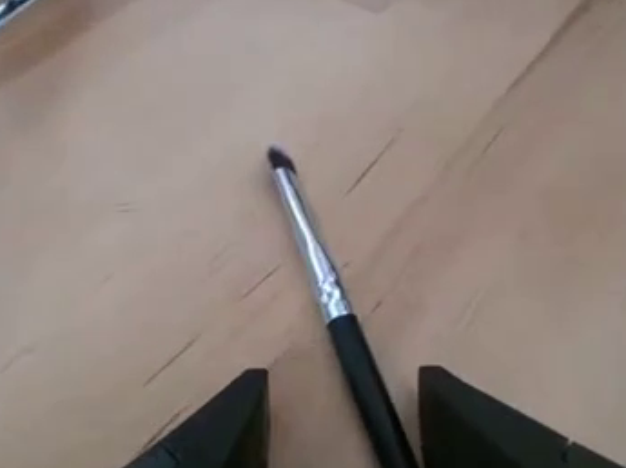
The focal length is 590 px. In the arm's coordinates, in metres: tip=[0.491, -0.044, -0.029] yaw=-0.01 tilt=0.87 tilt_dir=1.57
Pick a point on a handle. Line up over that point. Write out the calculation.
Handle: pixel (381, 430)
Where the gripper would land: (347, 401)
Error right in the image ≈ 0.006 m
Error up in the image ≈ -0.006 m
Image right, in the arm's axes = (cos(yaw), sin(yaw)) = (cos(-0.01), sin(-0.01)) = (1.000, -0.010)
Image up, in the arm's axes = (-sin(yaw), cos(yaw)) = (0.010, 1.000)
Move = error right × image right + error up × image up = 0.006 × (1.000, -0.010) + (-0.006) × (0.010, 1.000) = (0.006, -0.006) m
Goal = tip + move = (0.491, -0.044) + (0.006, -0.006) = (0.497, -0.050) m
Distance to move = √(0.006² + (-0.006)²) = 0.008 m
Lined up to begin with (within 0.02 m)? 0.008 < 0.02, so yes
